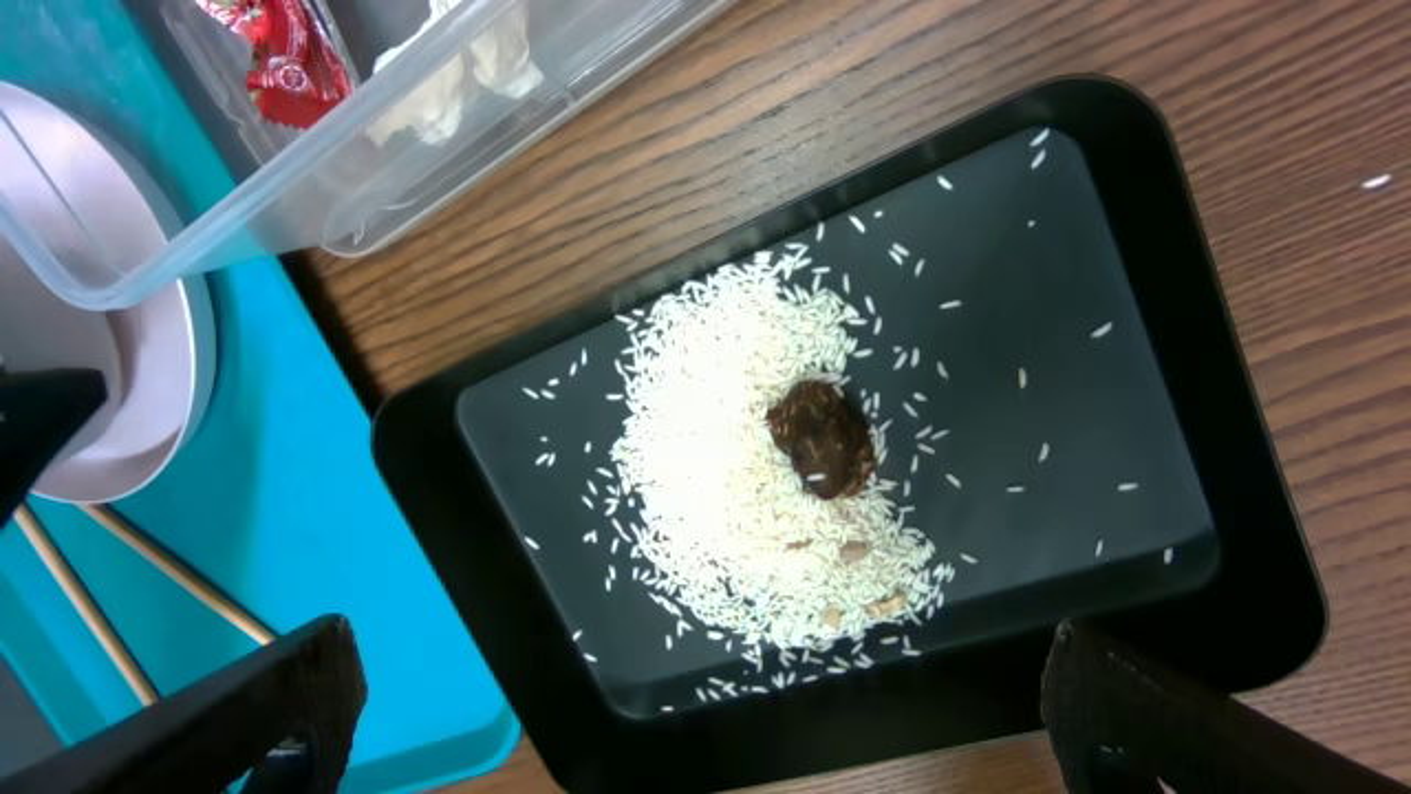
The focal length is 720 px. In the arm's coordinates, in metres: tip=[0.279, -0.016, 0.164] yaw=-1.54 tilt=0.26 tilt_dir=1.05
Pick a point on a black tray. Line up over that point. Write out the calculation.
Black tray: at (1226, 625)
Going straight down, the gripper lands at: (807, 359)
Gap right in the image ≈ 0.141 m
Gap up in the image ≈ -0.076 m
Image right, in the arm's axes = (cos(yaw), sin(yaw)) = (cos(-1.54), sin(-1.54)) = (0.031, -1.000)
Image up, in the arm's axes = (-sin(yaw), cos(yaw)) = (1.000, 0.031)
Move = gap right × image right + gap up × image up = 0.141 × (0.031, -1.000) + (-0.076) × (1.000, 0.031) = (-0.072, -0.143) m
New position = tip + move = (0.279, -0.016) + (-0.072, -0.143) = (0.207, -0.159) m
Length of the move = √((-0.072)² + (-0.143)²) = 0.160 m
Already lined up (within 0.02 m)? 0.160 ≥ 0.02, so no
